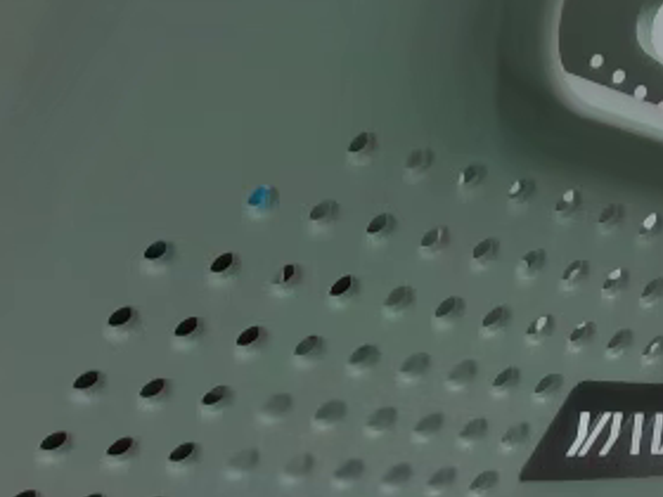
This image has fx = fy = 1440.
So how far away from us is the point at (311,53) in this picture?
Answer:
0.166 m
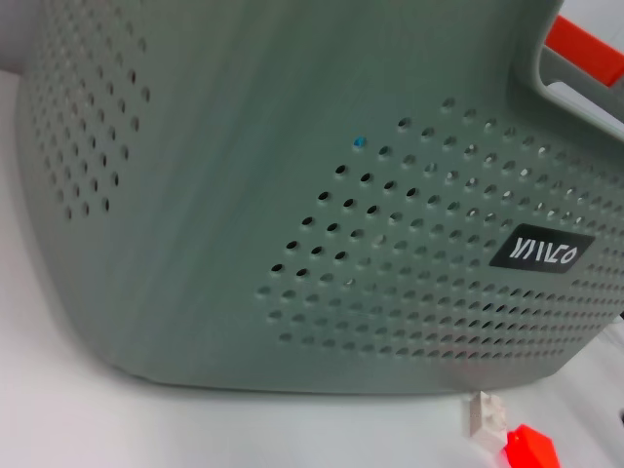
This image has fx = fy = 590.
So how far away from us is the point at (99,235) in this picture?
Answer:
0.201 m
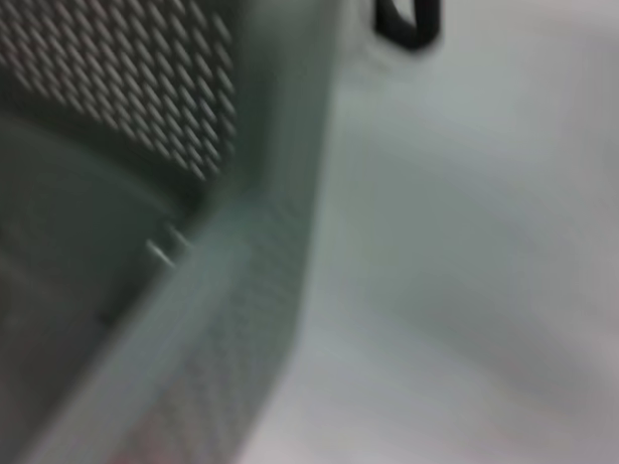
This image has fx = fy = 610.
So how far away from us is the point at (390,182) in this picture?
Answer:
0.331 m
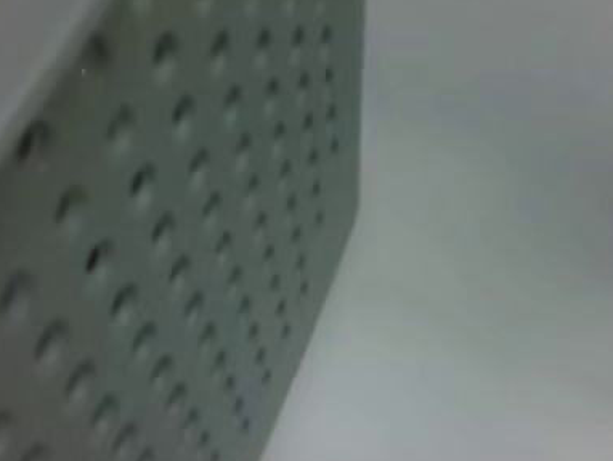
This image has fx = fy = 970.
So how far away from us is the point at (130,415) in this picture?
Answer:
0.126 m
